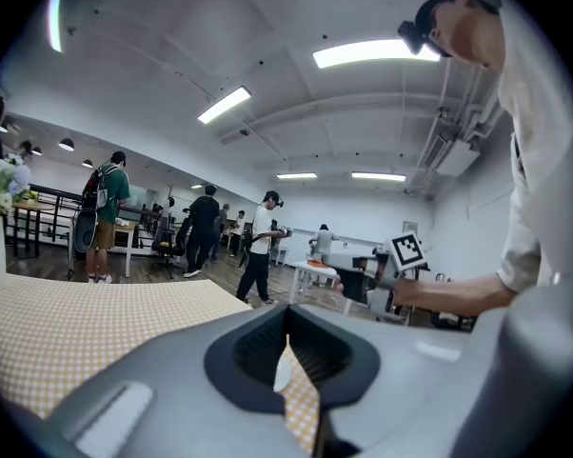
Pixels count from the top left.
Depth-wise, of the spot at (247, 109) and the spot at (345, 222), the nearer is the spot at (247, 109).
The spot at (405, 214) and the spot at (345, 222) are 1.80 m apart.
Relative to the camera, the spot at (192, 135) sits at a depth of 2.78 m.
